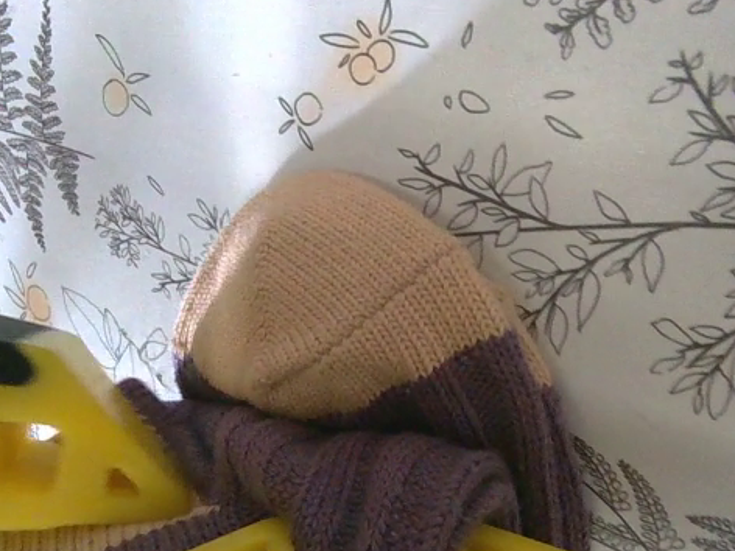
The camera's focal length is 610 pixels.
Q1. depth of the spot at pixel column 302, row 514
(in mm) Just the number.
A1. 79

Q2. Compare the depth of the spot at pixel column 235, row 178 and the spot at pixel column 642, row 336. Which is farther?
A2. spot at pixel column 235, row 178

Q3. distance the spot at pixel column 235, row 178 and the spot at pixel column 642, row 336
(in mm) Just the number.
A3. 79

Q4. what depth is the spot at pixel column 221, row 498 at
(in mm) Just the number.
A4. 95

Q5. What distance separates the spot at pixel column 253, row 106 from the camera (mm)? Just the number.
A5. 115

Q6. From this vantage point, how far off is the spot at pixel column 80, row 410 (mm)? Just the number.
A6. 87

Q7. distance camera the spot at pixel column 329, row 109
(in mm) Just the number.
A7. 107

